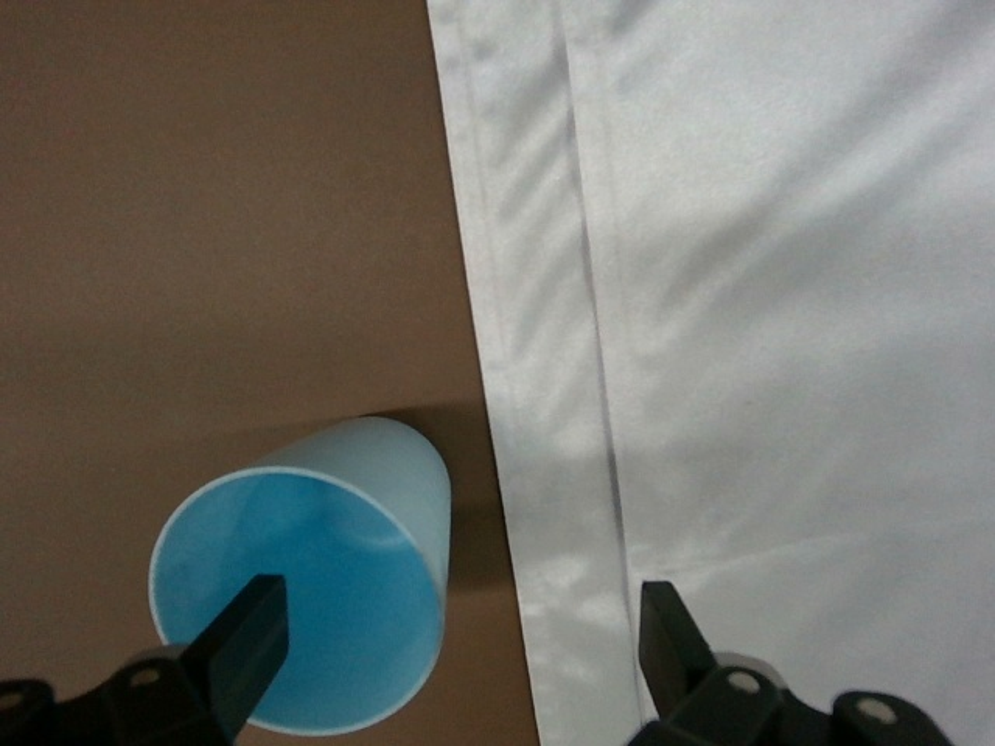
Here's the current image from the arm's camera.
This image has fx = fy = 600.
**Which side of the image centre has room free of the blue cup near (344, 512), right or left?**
right

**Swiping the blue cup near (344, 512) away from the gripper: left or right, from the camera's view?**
left

